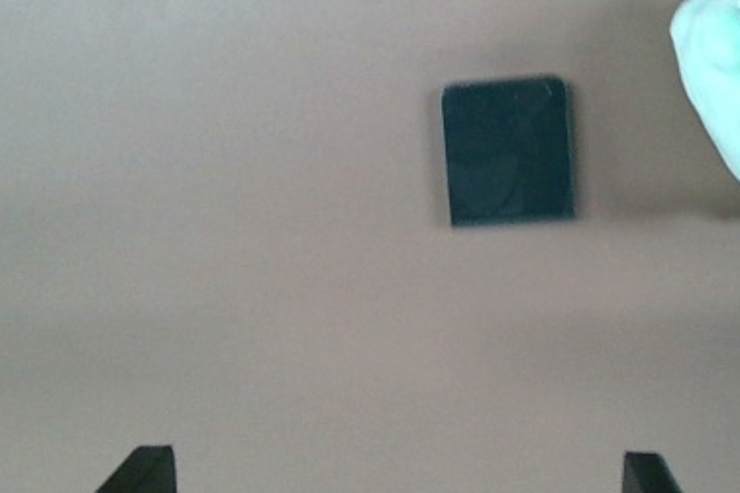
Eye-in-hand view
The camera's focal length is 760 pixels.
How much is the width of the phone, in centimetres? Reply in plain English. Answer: I'd say 7.2 cm.
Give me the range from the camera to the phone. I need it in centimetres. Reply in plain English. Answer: Looks like 42.9 cm.
